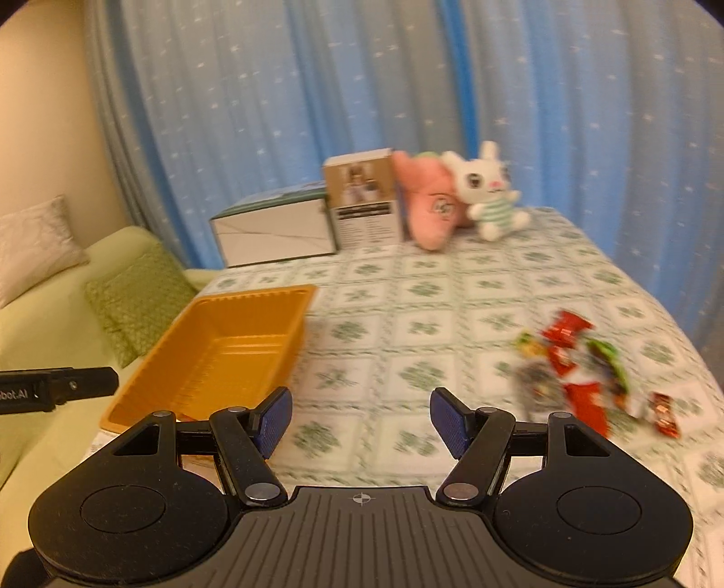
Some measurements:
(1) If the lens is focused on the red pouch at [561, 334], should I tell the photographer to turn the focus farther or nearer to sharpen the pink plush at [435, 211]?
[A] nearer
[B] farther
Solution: [B]
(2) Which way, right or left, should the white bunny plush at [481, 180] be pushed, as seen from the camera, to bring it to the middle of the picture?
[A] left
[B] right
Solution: [A]
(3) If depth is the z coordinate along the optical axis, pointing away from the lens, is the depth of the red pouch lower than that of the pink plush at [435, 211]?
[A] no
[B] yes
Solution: [B]
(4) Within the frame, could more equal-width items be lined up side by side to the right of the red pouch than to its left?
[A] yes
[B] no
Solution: [B]
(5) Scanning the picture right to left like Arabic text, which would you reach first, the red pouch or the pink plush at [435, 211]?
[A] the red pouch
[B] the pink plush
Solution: [A]
